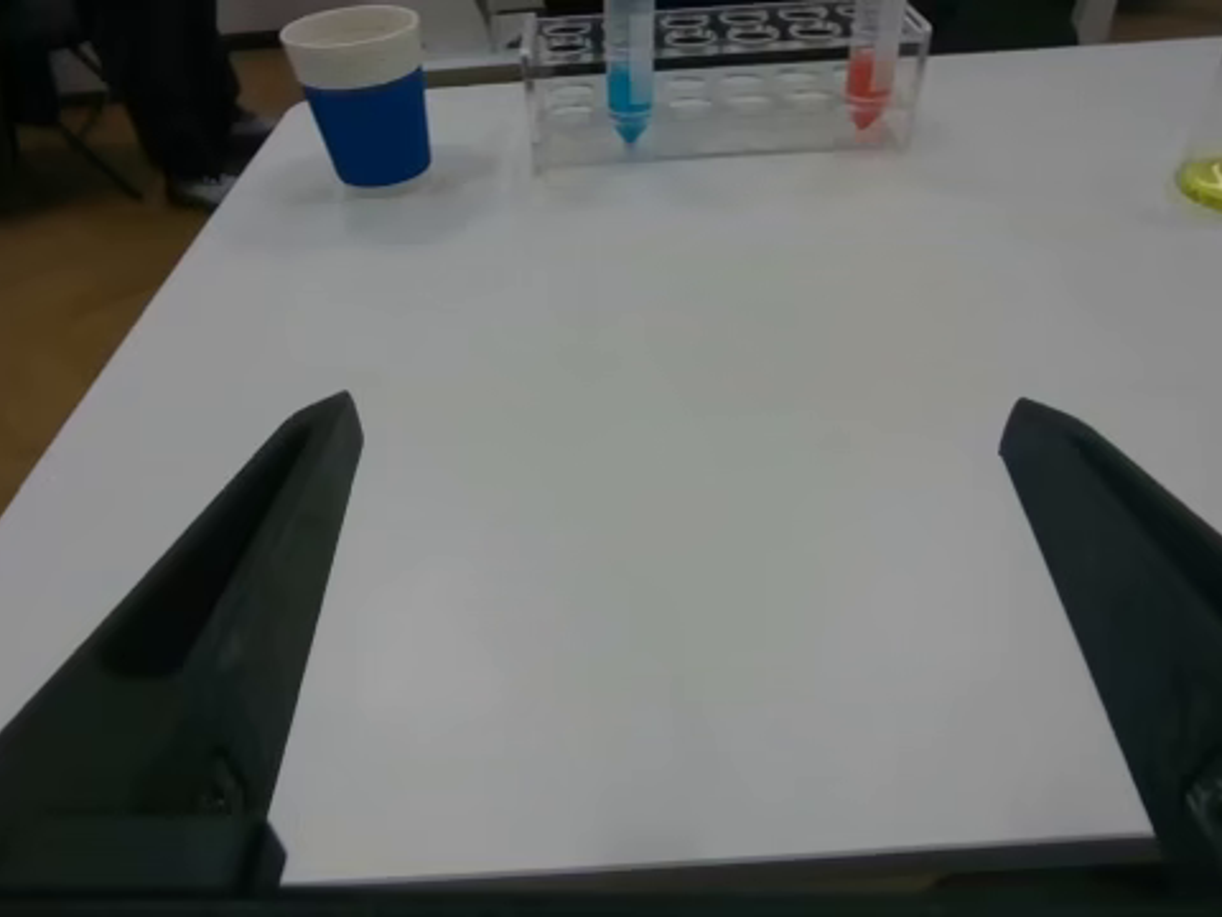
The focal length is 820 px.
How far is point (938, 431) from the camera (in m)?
0.326
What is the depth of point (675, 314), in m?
0.395
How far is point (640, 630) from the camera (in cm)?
26.6
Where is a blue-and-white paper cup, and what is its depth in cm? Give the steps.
Pixel: (367, 149)
Endpoints: (308, 103), (424, 91)
Size in pixels = √((424 − 308)² + (103 − 91)²) = 117 px
Physical size ≈ 6.6 cm
Depth = focal length × physical size ÷ size in pixels = 820 × 6.6 ÷ 117 = 46.3 cm
